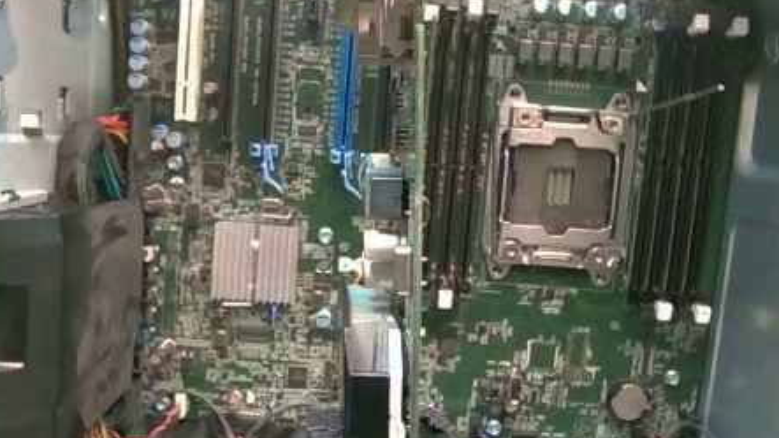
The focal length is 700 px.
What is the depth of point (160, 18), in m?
0.357
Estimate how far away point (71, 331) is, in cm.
26.8
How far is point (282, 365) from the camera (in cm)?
37.7
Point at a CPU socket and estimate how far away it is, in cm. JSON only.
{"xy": [561, 169], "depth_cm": 36.2}
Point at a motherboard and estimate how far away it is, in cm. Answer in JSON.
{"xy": [577, 55], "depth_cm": 35.7}
